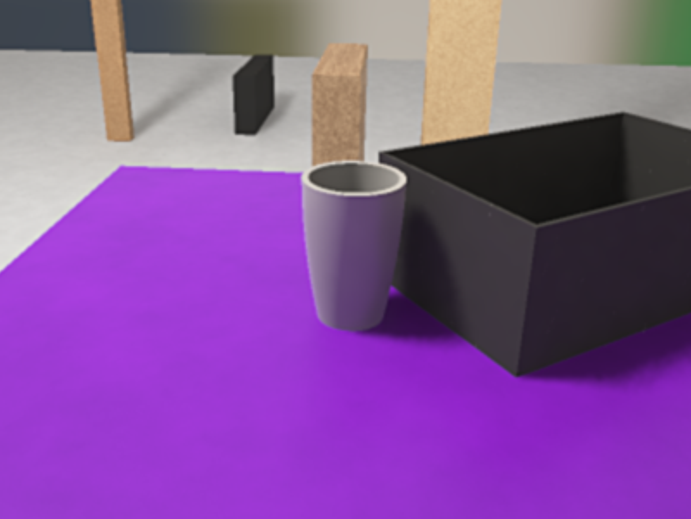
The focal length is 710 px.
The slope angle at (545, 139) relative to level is 90°.
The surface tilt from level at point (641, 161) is 90°.
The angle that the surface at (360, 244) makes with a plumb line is 5°.
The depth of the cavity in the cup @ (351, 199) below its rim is 8.3 centimeters.
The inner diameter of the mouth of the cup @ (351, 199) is 5.3 centimeters.
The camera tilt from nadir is 64°.
